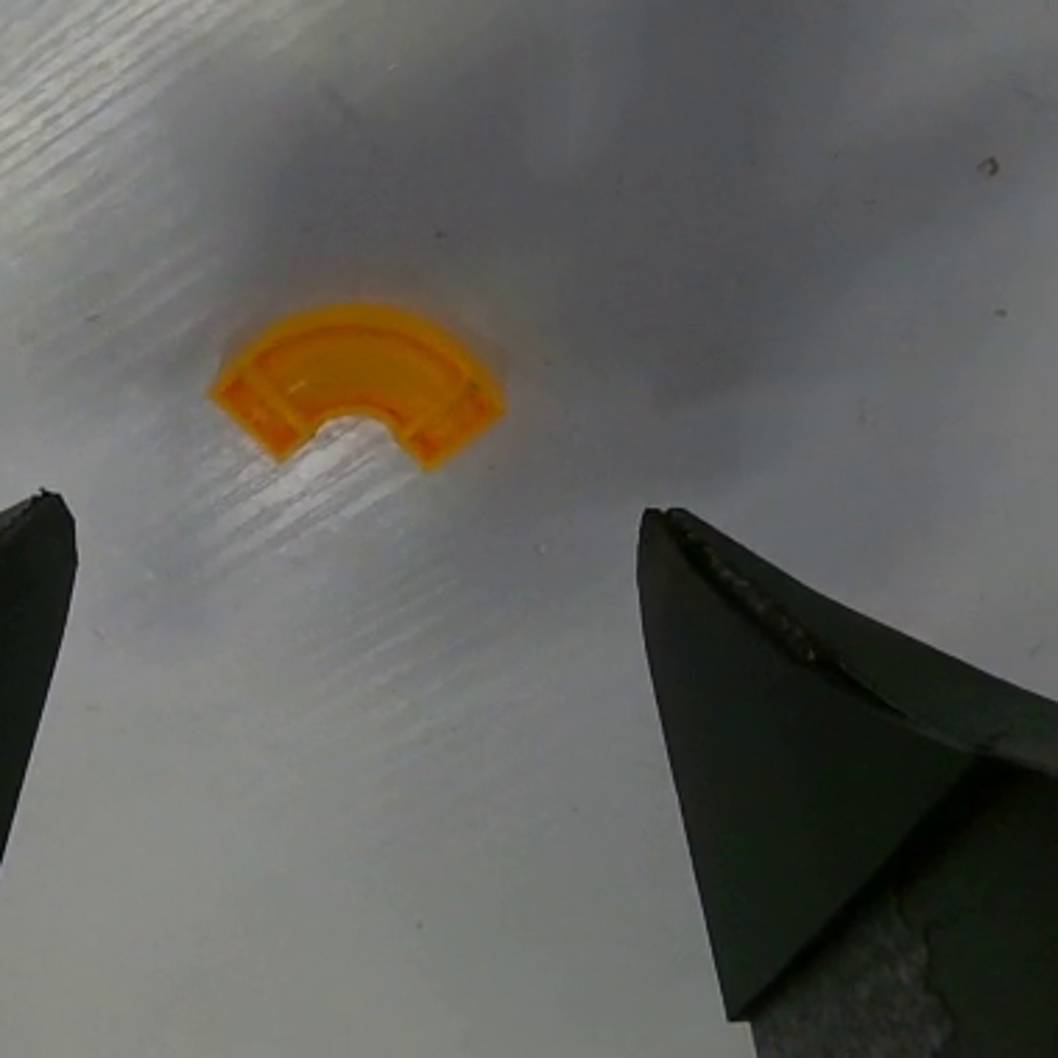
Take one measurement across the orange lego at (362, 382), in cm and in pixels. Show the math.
Actual size ≈ 4.3 cm
Edges: (219, 374), (504, 391)
Apparent size = sqrt((504 - 219)^2 + (391 - 374)^2) = 286 px
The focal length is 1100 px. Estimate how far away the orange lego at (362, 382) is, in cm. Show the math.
Distance from the camera = focal length * actual size / apparent size = 1100 * 4.3 / 286 = 16.5 cm
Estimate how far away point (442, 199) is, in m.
0.158
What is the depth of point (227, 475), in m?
0.177
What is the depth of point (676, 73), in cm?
14.9
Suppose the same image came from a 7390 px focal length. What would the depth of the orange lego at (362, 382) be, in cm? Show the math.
Distance from the camera = focal length * actual size / apparent size = 7390 * 4.3 / 286 = 111.1 cm
